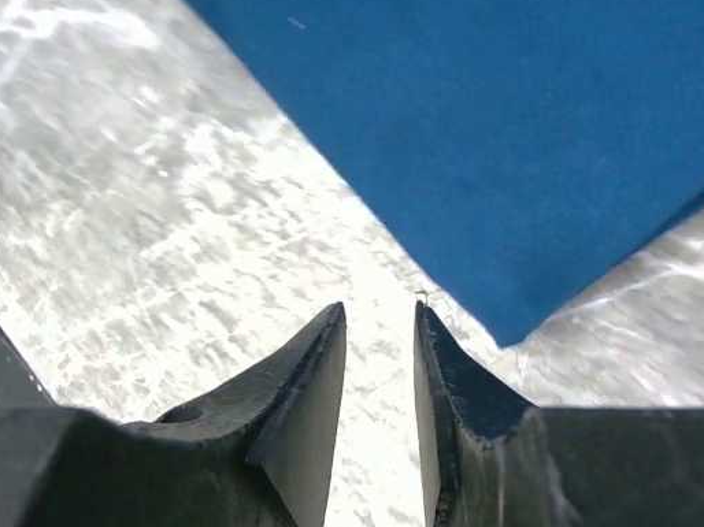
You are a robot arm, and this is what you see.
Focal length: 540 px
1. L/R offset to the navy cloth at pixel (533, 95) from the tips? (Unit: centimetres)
Right 5.5 centimetres.
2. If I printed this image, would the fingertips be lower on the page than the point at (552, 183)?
Yes.
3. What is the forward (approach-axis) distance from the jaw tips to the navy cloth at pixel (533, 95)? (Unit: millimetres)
89 millimetres.
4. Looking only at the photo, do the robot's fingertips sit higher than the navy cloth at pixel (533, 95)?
No.
